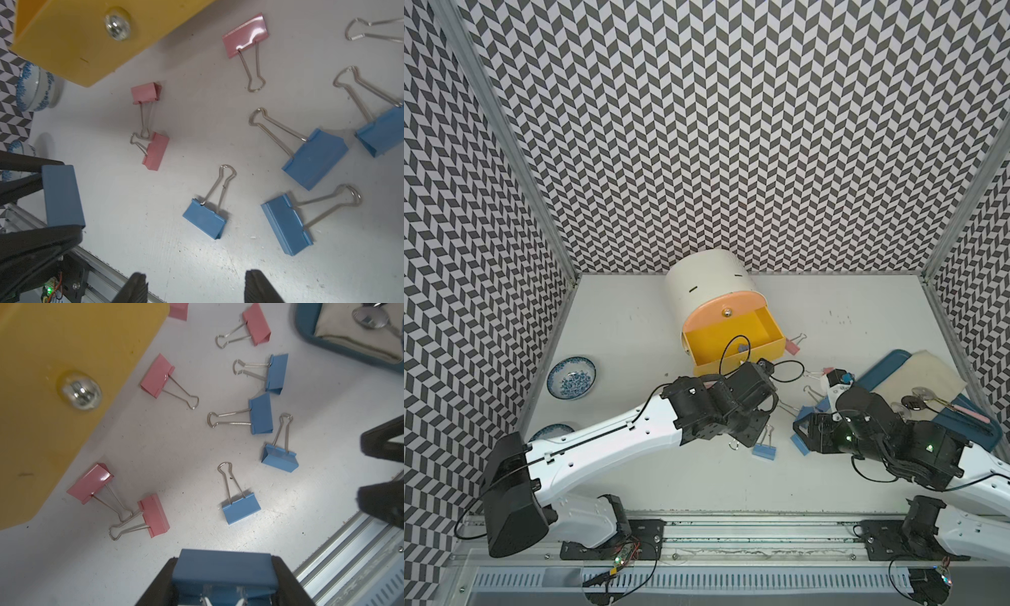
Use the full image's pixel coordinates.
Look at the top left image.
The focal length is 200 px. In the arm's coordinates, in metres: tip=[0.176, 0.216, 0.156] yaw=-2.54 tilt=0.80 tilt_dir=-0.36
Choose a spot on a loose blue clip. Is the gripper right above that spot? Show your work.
Loose blue clip: at (205, 222)
Going straight down, the gripper lands at: (253, 233)
Gap right in the picture ≈ -0.050 m
Gap up in the picture ≈ 0.007 m
Picture right, in the arm's axes = (cos(yaw), sin(yaw)) = (cos(-2.54), sin(-2.54)) = (-0.824, -0.566)
Picture up, in the arm's axes = (-sin(yaw), cos(yaw)) = (0.566, -0.824)
Move = gap right × picture right + gap up × picture up = -0.050 × (-0.824, -0.566) + 0.007 × (0.566, -0.824) = (0.045, 0.023) m
New position = tip + move = (0.176, 0.216) + (0.045, 0.023) = (0.221, 0.239) m
Distance to move = √(0.045² + 0.023²) = 0.051 m
Lined up (within 0.02 m)? 0.051 ≥ 0.02, so no
